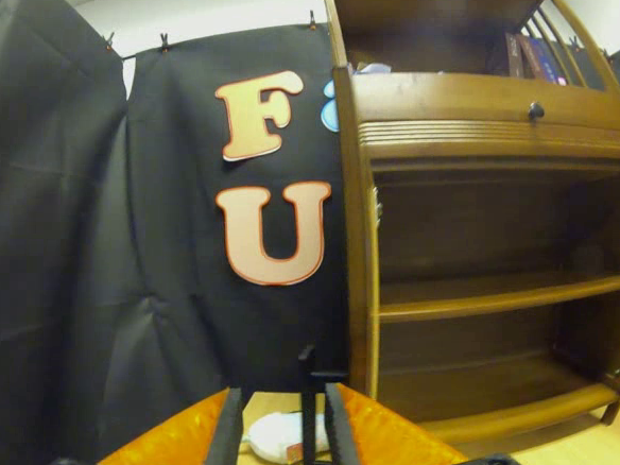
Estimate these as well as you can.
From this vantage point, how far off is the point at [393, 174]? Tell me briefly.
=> Roughly 0.461 metres from the viewpoint.
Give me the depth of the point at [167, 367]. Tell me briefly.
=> Its depth is about 0.874 metres.
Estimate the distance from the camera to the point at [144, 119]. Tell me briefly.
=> It's 0.966 metres away.
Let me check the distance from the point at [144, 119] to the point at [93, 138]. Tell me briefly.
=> Close to 0.236 metres.
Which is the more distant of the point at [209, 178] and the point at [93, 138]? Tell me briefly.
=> That would be the point at [209, 178].
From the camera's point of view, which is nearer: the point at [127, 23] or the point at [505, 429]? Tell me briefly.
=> The point at [505, 429] is closer.
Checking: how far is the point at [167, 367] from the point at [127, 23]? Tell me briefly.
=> roughly 2.062 metres
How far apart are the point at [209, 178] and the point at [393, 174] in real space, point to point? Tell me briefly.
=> I get 0.667 metres.
